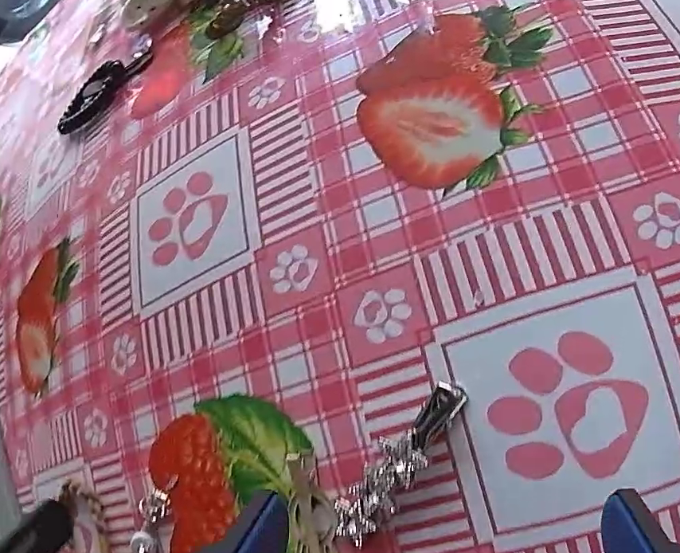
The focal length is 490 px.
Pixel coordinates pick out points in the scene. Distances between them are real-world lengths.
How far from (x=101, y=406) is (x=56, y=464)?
0.190ft

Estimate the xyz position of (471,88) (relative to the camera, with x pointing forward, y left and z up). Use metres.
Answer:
(0.174, -0.046, 0.073)

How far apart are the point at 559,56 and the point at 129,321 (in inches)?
8.54

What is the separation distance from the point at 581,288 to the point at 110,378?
20.9 cm

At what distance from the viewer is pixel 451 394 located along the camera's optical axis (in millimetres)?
140

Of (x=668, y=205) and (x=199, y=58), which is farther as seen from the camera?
(x=199, y=58)

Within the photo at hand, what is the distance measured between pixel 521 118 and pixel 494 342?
8.2 centimetres

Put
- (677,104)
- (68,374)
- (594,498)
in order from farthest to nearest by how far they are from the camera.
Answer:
(68,374) → (677,104) → (594,498)

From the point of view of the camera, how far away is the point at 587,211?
0.14 metres

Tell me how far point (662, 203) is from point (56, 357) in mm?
297

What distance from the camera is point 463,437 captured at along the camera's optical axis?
141mm

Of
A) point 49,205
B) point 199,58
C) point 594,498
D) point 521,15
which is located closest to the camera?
point 594,498

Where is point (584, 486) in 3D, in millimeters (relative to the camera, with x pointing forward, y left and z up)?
(120, -70, -60)

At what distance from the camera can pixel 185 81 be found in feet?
0.84

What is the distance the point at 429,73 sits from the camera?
184 millimetres

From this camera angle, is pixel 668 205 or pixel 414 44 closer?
pixel 668 205

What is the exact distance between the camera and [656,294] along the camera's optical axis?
126 mm

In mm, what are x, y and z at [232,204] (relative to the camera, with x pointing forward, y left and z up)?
(208, 47, 32)

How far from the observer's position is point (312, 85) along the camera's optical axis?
209mm

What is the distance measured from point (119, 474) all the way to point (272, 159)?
0.16 m

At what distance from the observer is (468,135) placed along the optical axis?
168 millimetres

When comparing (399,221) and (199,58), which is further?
(199,58)

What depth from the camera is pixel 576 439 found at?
125 mm
